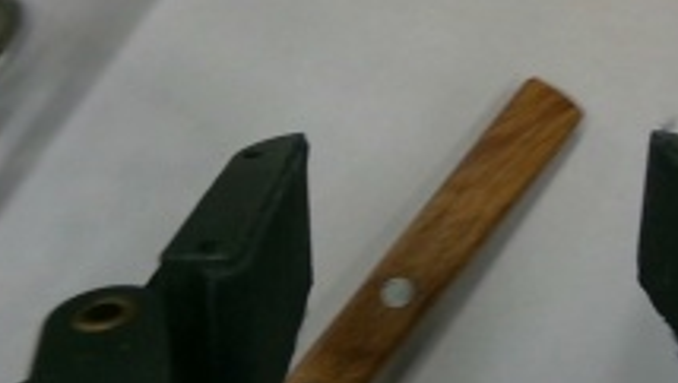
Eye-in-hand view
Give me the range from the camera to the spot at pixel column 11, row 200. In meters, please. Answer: 0.173
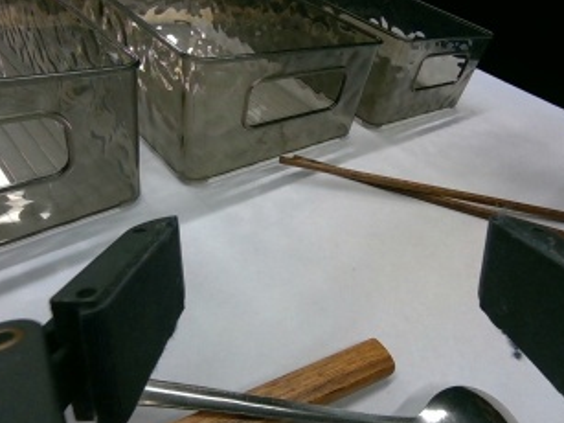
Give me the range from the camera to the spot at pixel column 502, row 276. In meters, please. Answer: 0.086
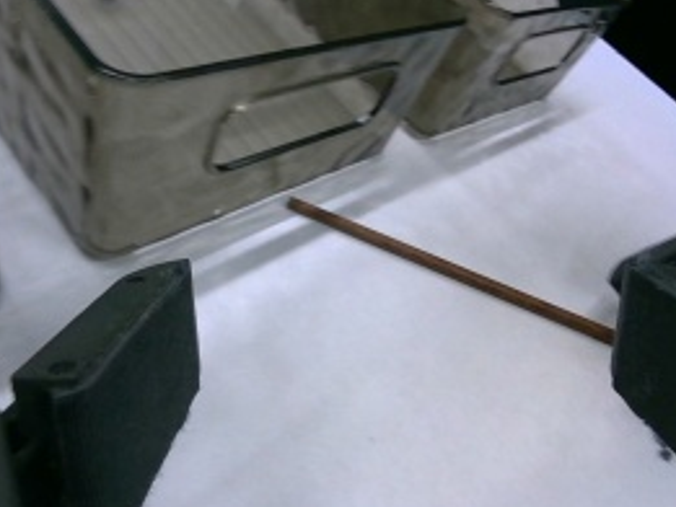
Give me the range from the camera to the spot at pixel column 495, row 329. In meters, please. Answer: 0.234
